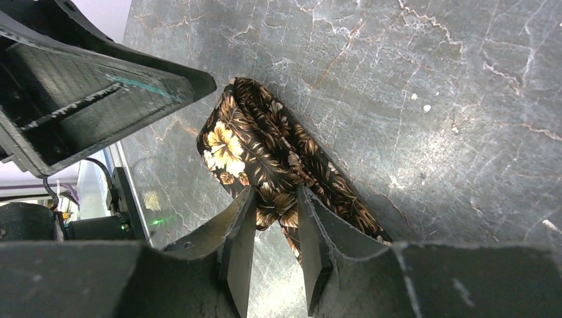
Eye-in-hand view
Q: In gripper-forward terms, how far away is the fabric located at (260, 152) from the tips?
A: It's 1.2 cm.
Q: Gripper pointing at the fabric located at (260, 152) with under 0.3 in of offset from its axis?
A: no
